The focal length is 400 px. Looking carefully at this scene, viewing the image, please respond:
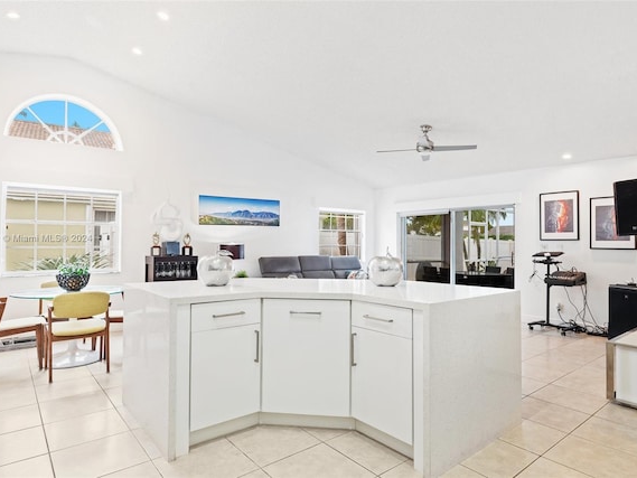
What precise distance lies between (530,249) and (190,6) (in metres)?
5.52

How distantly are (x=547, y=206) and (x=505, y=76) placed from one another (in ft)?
9.11

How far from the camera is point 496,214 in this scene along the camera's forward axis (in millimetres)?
6640

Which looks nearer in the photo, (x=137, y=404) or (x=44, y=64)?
(x=137, y=404)

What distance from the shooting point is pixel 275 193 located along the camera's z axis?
695cm

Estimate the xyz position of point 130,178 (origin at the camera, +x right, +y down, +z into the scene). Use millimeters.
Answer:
(-2583, -828, 5441)

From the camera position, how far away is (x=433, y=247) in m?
7.62

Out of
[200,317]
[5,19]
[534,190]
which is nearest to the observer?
[200,317]

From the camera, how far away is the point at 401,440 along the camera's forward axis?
6.84ft

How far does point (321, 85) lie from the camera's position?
183 inches

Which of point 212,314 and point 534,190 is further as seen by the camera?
point 534,190

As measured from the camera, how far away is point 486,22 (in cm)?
322

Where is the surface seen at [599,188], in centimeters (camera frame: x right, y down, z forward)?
(372, -67, 545)

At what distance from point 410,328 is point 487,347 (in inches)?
22.4

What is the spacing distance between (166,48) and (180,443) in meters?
4.03

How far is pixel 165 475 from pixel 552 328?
539 centimetres

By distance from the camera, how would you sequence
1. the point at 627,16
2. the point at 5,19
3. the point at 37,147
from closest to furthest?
the point at 627,16 → the point at 5,19 → the point at 37,147

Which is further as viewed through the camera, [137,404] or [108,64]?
[108,64]

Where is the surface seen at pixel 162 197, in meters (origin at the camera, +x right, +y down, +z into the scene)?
(-2.25, -0.60, 5.75)

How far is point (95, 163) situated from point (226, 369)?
4.21 meters

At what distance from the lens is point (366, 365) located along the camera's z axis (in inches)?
88.2

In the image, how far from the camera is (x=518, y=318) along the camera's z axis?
2.52 metres

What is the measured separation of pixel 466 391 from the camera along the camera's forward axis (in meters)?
2.14
